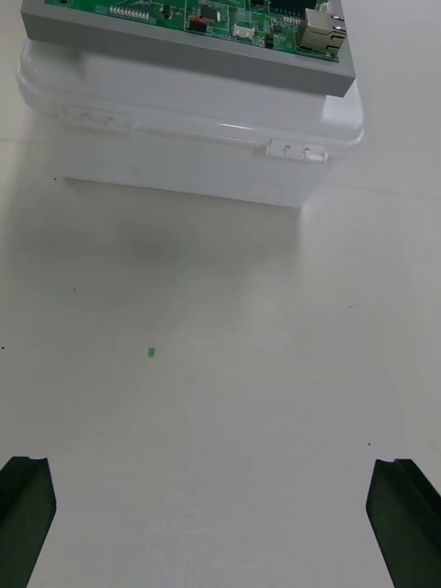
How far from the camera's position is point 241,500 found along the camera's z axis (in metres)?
0.271

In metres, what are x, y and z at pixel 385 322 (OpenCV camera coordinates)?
(0.163, 0.027, 0.346)

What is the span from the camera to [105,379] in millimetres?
283

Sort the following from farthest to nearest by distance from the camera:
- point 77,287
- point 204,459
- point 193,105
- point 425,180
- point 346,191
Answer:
point 425,180
point 346,191
point 77,287
point 204,459
point 193,105

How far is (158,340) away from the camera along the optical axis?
0.988 ft

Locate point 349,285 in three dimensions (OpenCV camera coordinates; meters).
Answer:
(0.132, -0.010, 0.354)

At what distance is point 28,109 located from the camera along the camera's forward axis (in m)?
0.352

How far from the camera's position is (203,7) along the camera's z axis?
0.706 ft

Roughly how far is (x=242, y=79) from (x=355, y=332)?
0.234 metres

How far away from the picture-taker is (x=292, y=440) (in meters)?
0.293

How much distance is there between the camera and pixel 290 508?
0.274 m

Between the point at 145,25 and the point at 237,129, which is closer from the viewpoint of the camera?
the point at 145,25

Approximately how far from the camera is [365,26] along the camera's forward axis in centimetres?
52.0

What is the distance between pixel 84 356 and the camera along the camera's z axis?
285mm

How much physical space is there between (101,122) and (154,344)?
171mm

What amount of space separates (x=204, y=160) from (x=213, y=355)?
6.40 inches

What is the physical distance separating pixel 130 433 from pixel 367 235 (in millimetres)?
300

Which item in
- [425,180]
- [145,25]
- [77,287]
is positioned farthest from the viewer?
[425,180]

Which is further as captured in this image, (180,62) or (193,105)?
(193,105)

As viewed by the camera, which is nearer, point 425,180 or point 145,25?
point 145,25

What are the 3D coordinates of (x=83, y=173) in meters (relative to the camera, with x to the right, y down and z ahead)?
(-0.118, -0.109, 0.322)

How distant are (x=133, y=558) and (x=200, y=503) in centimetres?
5.6

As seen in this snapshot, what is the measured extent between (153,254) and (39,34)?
6.81 inches
